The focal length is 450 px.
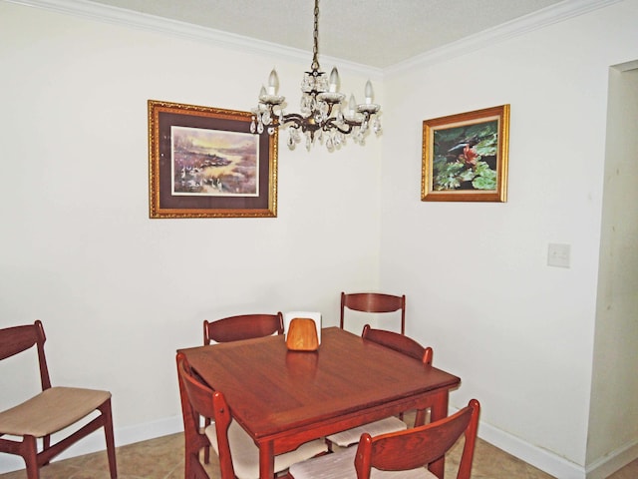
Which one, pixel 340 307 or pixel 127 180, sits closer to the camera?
pixel 127 180

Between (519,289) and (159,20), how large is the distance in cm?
259

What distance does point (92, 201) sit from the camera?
8.26 feet

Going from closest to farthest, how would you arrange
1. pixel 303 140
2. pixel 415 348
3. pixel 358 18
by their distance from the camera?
pixel 415 348 → pixel 358 18 → pixel 303 140

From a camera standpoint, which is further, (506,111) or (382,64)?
(382,64)

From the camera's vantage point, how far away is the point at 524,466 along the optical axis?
8.31 ft

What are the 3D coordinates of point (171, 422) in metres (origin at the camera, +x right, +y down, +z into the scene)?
(-0.92, 1.14, 2.82)

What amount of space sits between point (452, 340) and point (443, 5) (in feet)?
6.65

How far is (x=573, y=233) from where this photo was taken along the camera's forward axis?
92.1 inches

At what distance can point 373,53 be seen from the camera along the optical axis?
122 inches

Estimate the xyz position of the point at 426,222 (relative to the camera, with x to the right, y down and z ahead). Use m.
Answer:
(0.76, -0.12, 3.20)

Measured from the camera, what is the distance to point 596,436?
2373 mm

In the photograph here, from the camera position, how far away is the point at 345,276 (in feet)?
11.4

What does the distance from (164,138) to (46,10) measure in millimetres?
843

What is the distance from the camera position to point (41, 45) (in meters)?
2.35

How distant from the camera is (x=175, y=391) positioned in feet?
9.36

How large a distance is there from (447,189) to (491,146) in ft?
1.38

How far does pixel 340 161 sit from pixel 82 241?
5.98ft

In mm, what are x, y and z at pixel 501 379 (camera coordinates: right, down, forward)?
(1101, 843, 2721)

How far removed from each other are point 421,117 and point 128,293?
89.3 inches

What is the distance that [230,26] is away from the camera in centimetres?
269

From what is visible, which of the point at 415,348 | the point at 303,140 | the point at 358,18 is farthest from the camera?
the point at 303,140
